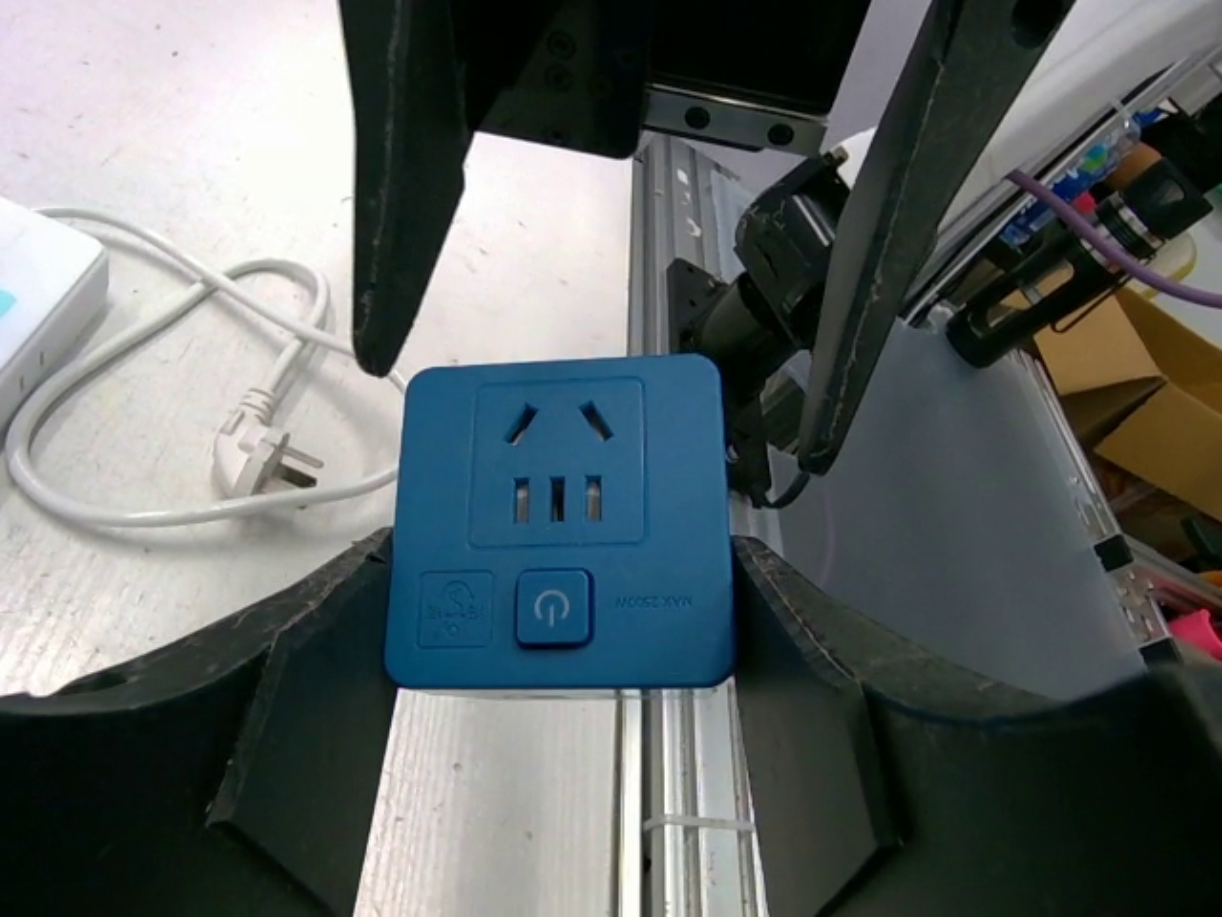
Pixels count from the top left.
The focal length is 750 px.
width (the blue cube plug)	5.7 centimetres
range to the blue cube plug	13.0 centimetres
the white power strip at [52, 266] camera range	27.1 centimetres
